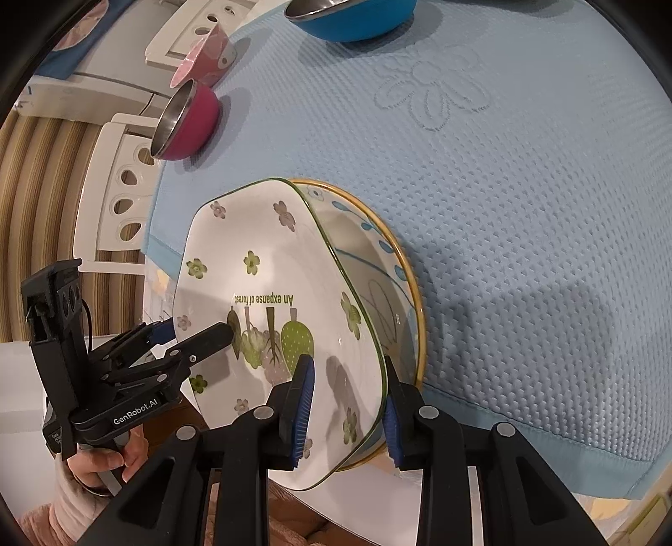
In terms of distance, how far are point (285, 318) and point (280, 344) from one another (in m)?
0.018

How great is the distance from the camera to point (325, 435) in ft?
0.400

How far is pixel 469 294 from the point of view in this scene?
12.0 cm

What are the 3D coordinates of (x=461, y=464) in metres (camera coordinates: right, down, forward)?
(0.033, 0.044, 0.051)

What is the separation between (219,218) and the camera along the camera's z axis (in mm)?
147

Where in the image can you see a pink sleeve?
(63, 510)

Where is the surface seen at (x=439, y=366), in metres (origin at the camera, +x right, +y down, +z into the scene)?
(0.056, 0.039, 0.128)

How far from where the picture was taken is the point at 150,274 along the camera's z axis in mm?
346

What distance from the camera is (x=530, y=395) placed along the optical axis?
0.101m

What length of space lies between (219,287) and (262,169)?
10.6cm

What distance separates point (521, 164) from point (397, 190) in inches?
2.96

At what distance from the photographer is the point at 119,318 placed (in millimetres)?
996

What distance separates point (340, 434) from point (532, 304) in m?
0.115

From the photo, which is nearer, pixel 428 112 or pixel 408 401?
pixel 408 401

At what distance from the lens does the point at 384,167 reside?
14.2cm

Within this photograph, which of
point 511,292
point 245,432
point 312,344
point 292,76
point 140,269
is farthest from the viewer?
point 140,269

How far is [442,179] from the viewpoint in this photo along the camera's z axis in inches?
4.89

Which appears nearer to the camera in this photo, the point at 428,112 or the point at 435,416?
the point at 435,416
